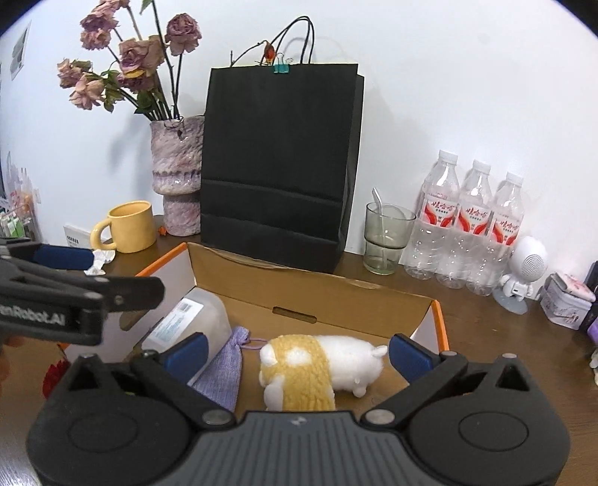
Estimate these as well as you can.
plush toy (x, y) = (317, 364)
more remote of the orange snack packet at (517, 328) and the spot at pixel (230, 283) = no orange snack packet in view
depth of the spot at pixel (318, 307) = 34.0 centimetres
